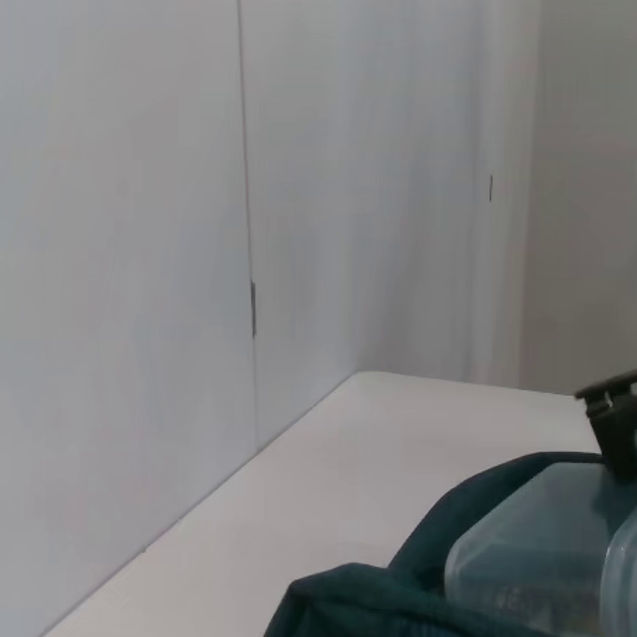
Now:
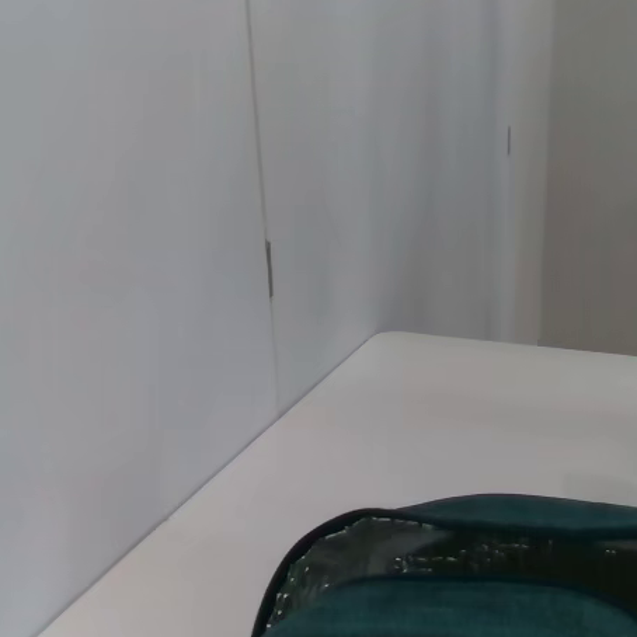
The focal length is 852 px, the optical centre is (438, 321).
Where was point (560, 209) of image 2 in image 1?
[541, 254]
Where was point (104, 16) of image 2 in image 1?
[106, 70]
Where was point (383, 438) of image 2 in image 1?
[360, 474]
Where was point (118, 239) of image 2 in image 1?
[111, 278]
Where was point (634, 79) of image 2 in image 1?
[614, 131]
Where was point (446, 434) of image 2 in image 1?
[421, 471]
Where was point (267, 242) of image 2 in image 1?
[252, 282]
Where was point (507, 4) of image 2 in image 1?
[491, 58]
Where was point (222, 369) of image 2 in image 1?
[205, 404]
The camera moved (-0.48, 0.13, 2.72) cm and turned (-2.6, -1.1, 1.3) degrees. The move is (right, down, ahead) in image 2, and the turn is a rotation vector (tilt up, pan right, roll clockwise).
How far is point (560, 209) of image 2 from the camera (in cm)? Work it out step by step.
In image 1: (541, 254)
Lens distortion: small
Corrected for the turn = (541, 254) rotated by (2.6, 1.1, -1.3) degrees = (556, 212)
Parallax in x = 556 - 560 = -4 px, too small to triangulate
Depth by eye ~ 180.4 cm
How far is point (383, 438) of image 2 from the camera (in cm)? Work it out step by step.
In image 1: (360, 474)
Lens distortion: small
Corrected for the turn = (360, 474) rotated by (2.6, 1.1, -1.3) degrees = (380, 436)
Parallax in x = 380 - 383 = -3 px, too small to triangulate
Depth by eye ~ 68.1 cm
